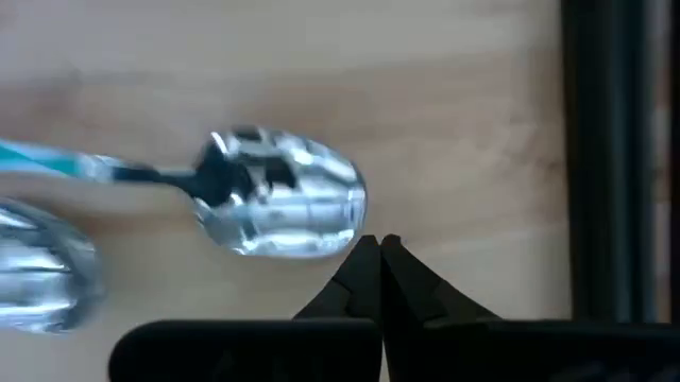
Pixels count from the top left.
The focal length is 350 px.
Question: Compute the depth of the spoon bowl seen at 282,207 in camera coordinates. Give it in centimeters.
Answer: 10.5

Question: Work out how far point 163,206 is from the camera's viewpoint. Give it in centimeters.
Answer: 11.0

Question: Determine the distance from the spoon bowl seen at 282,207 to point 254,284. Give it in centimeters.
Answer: 3.3

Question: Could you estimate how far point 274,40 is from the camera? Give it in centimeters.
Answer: 11.2

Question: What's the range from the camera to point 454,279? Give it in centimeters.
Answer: 13.7

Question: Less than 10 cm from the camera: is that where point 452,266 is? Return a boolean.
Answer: false

